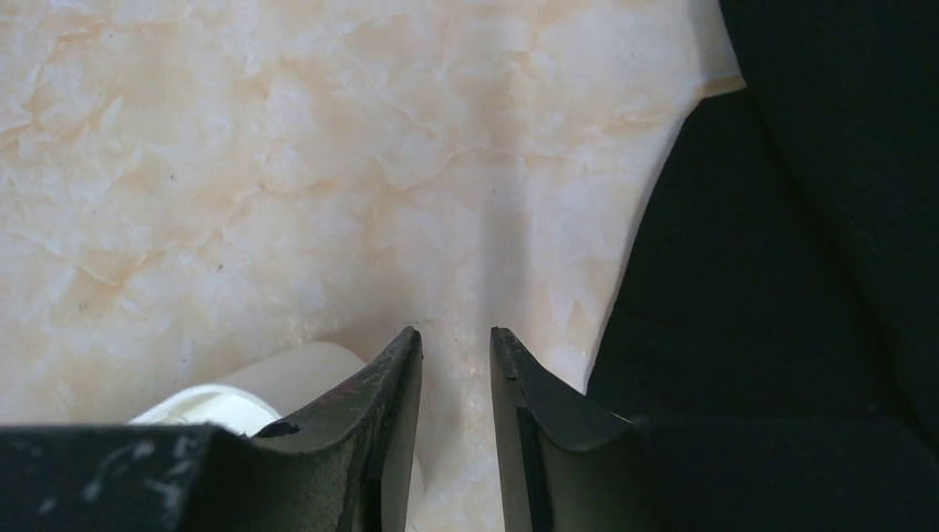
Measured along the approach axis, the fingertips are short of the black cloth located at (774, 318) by 0.5 inches.
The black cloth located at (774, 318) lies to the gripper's right.
